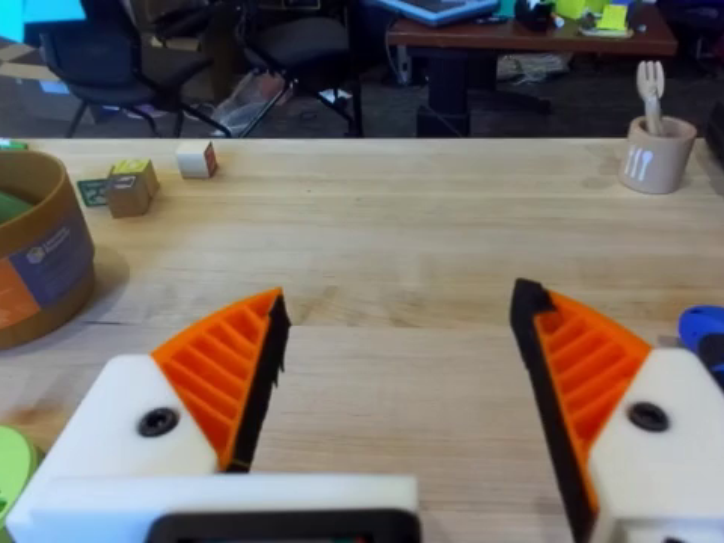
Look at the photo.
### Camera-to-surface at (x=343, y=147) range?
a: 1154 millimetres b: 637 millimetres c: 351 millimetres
b

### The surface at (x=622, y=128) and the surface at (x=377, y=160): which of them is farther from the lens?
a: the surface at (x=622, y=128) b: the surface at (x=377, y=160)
a

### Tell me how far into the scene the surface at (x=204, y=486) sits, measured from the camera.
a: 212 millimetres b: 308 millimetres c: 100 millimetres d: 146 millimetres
c

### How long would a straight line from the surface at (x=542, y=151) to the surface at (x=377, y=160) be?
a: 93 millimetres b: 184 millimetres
b

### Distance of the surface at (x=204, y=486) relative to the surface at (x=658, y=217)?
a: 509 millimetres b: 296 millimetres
a

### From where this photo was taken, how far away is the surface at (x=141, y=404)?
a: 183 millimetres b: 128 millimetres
b

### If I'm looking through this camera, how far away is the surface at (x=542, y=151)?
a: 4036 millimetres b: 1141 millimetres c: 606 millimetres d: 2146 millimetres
c

